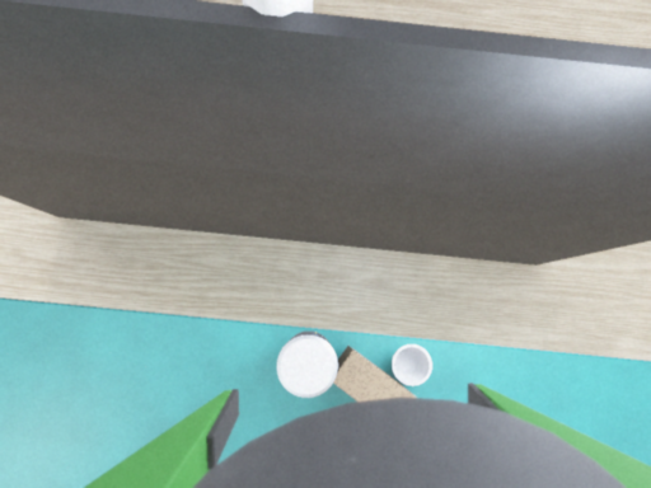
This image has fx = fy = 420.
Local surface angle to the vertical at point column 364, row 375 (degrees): 90
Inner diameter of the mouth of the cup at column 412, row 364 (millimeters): 46
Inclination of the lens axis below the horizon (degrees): 80
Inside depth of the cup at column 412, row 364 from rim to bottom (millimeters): 37
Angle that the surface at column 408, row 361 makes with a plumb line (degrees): 89
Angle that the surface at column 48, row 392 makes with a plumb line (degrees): 90
